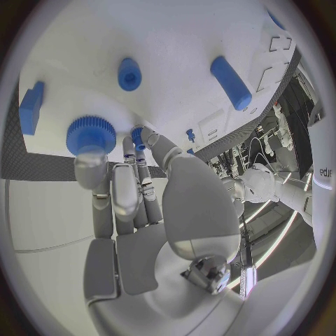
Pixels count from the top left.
camera-to-surface at x=169, y=68 distance: 61 millimetres
camera-to-surface at x=174, y=111 distance: 114 millimetres
camera-to-surface at x=88, y=233 distance: 607 millimetres
camera-to-surface at x=115, y=111 distance: 80 millimetres
